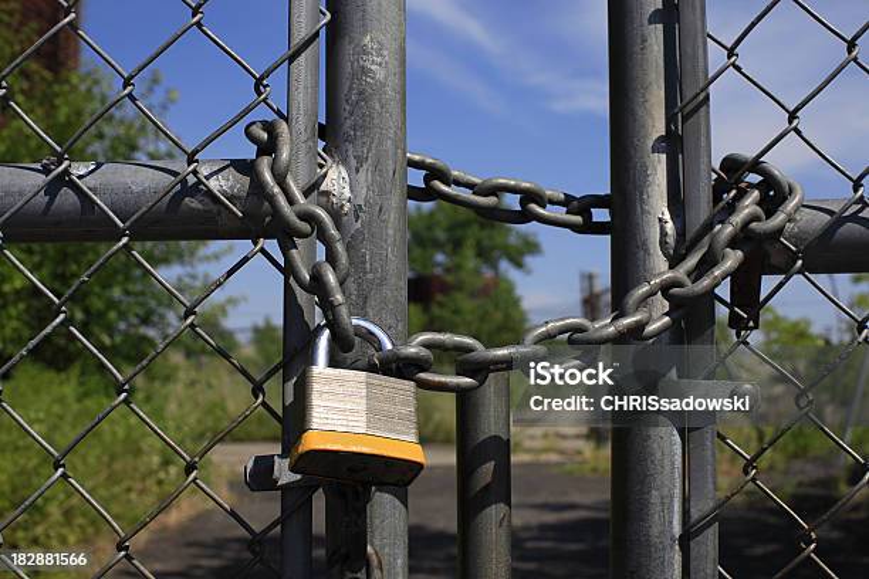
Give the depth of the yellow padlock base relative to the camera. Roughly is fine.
Around 66 cm.
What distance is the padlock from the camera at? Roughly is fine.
Around 65 cm.
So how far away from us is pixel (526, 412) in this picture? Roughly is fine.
Around 75 cm.
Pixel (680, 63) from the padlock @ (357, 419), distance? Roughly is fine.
Around 25 cm.
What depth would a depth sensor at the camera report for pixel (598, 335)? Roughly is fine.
Around 69 cm.
